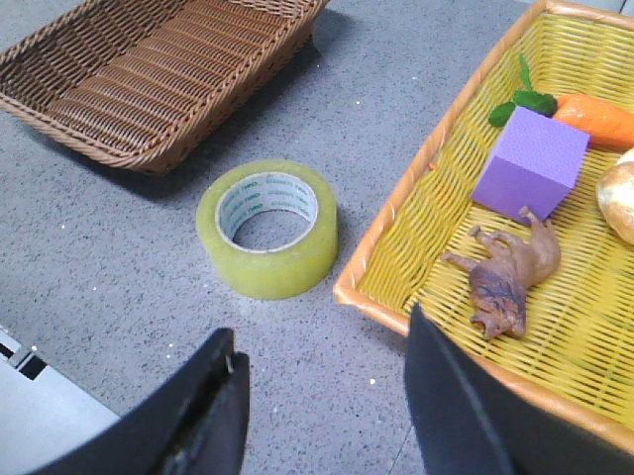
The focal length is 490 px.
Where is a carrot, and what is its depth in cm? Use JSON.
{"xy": [608, 124], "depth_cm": 42.3}
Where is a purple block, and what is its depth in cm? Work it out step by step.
Location: (533, 163)
Edges: (510, 217), (554, 120)
Size in pixels = √((554 − 510)² + (217 − 120)²) = 107 px
Actual size ≈ 8.3 cm
Distance from the camera = focal length × actual size / size in pixels = 490 × 8.3 / 107 = 38.0 cm
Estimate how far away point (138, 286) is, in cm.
40.5
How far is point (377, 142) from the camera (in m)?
0.489
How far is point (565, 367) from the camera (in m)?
0.333
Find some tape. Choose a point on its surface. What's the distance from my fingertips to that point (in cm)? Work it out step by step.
Where the fingertips would meet: pixel (326, 359), depth ≈ 11.7 cm
Tape: pixel (264, 185), depth ≈ 42.0 cm
Ahead = object depth − fingertip depth = 42.0 − 11.7 = 30.3 cm
Right of the fingertips ≈ -4.5 cm
Down from the fingertips ≈ -6.7 cm
Straight-line distance = √(ahead² + right² + down²) = √(30.3² + (-4.5)² + (-6.7)²) = 31.4 cm
